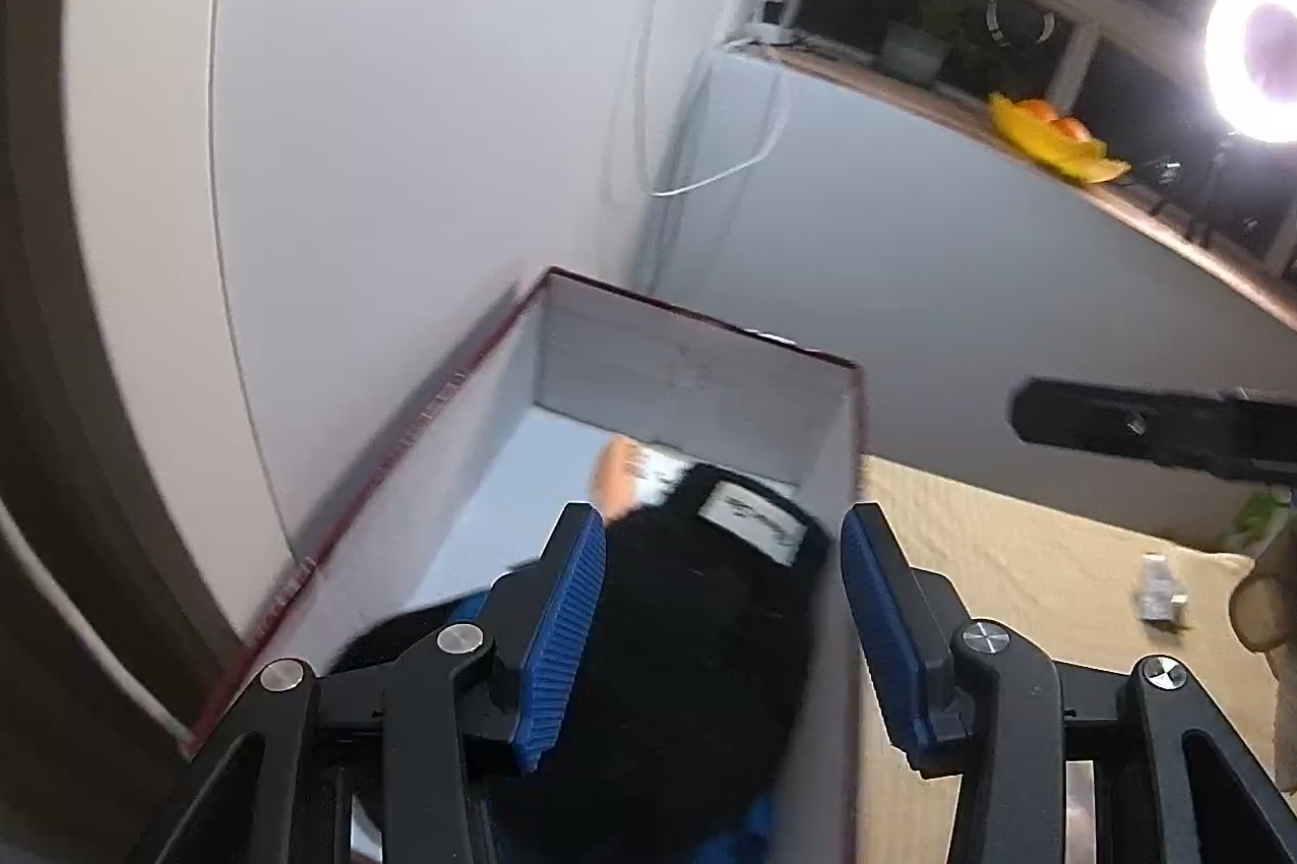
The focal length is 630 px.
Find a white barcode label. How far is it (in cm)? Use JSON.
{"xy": [732, 508], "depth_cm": 26.1}
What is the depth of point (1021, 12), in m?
1.145
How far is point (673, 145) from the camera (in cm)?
66.0
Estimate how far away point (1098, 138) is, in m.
1.256
